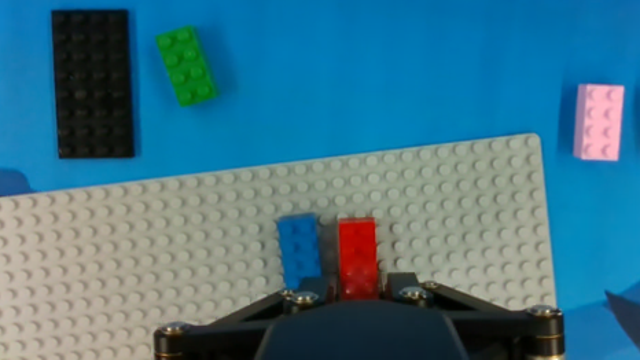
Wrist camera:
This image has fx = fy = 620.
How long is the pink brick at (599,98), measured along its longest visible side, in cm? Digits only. 3.2
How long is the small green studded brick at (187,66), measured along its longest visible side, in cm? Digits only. 3.2
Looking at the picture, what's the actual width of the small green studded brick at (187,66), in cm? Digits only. 1.6
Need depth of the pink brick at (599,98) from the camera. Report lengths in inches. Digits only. 10.5
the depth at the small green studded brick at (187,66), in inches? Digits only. 10.4
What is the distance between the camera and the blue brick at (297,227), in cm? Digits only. 26.7
